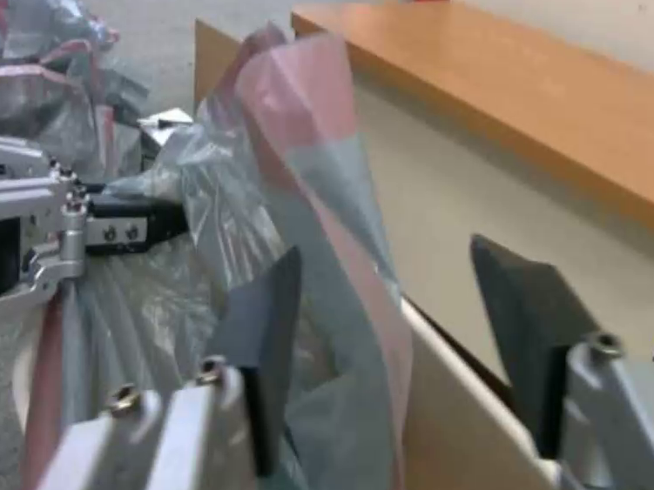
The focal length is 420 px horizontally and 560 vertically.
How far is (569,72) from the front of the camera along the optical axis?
434mm

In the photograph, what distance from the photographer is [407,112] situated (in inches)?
14.43

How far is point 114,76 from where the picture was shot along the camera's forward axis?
1.05 metres

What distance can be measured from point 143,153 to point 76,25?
0.25 m

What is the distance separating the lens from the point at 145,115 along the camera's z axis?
4.304 ft

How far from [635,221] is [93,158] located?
0.92m

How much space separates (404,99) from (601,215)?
0.17 metres

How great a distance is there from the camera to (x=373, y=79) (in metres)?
0.38

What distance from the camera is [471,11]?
586mm

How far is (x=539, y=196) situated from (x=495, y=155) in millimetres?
40

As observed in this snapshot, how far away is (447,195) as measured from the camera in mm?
364

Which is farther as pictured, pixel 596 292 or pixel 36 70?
pixel 36 70

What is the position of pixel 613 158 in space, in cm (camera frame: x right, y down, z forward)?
(20.1, -4.5, 28.2)

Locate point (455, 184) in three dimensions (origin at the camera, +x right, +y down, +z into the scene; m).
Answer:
(0.110, -0.039, 0.354)

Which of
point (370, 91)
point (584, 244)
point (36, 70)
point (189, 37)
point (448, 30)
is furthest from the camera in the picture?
point (189, 37)

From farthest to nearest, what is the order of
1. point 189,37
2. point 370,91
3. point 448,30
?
point 189,37
point 448,30
point 370,91

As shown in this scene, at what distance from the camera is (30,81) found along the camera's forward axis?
2.768 ft

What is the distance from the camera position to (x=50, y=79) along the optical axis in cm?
86.7

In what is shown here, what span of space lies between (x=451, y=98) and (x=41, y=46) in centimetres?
97.8

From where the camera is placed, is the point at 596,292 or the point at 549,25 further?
the point at 549,25

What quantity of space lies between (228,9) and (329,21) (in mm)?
1960

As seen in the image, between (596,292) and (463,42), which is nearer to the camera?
(596,292)

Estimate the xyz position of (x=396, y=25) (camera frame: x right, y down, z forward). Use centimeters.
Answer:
(7.7, -18.2, 46.0)
